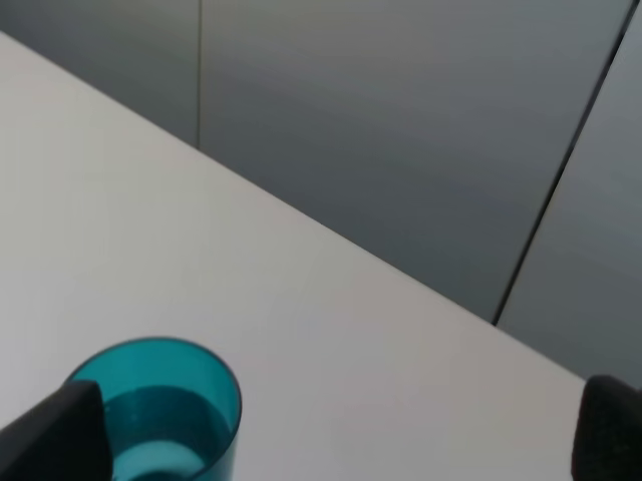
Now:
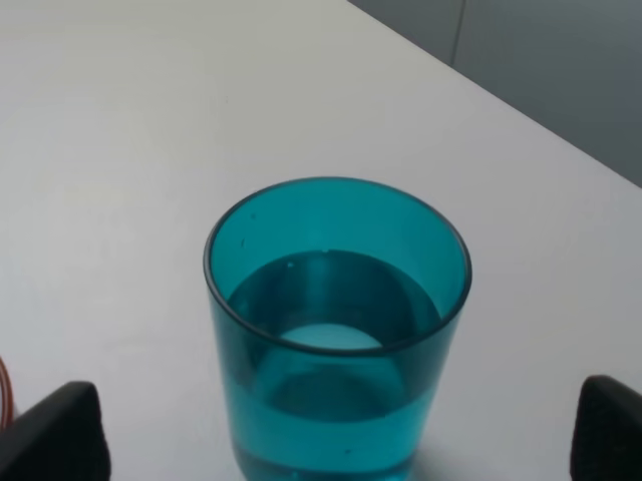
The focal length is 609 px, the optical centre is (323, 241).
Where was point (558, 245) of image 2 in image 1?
[310, 306]
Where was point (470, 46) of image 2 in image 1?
[215, 117]
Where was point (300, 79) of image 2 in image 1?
[71, 190]
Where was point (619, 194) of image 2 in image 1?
[345, 254]
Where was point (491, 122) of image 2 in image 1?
[245, 208]
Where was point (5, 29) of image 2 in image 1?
out of view
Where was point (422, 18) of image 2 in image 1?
[167, 92]
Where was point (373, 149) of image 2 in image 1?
[154, 251]
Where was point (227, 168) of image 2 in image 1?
[22, 295]
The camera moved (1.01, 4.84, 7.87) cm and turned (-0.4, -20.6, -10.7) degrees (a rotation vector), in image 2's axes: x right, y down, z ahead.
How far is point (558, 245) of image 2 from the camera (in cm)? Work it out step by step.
Same point in image 1: (310, 306)
Lens distortion: small
With the camera's turn undone = (310, 306) rotated by (0.4, 20.6, 10.7) degrees = (523, 323)
Parallax in y = 323 - 245 = 78 px
Pixels from centre = 323 - 241 = 82 px
Depth = (focal length * move down - pixels from centre * move ahead) / parallax = (609 * 4.84 - 82 * 7.87) / 78 = (2947.56 - 645.34) / 78 = 2302.22 / 78 = 29.5 cm
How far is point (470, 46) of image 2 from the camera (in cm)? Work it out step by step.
Same point in image 1: (215, 117)
Lens distortion: small
With the camera's turn undone = (215, 117) rotated by (0.4, 20.6, 10.7) degrees = (461, 114)
Parallax in y = 114 - 46 = 68 px
Pixels from centre = 114 - 241 = -127 px
Depth = (focal length * move down - pixels from centre * move ahead) / parallax = (609 * 4.84 - (-127) * 7.87) / 68 = (2947.56 - (-999.49)) / 68 = 3947.05 / 68 = 58.0 cm
